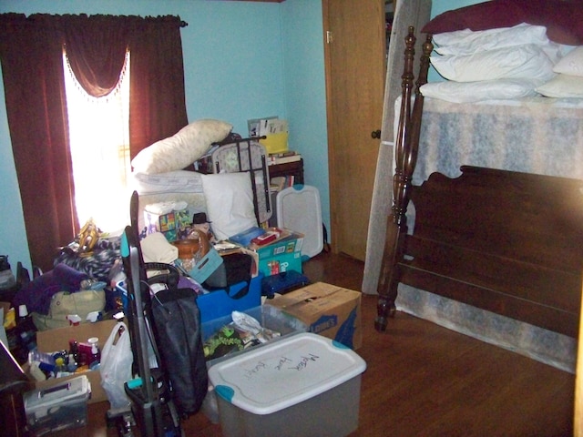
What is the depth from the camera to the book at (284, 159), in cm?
435.5
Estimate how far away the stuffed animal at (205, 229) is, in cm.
363.1
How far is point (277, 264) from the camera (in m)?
3.596
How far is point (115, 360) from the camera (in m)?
2.402
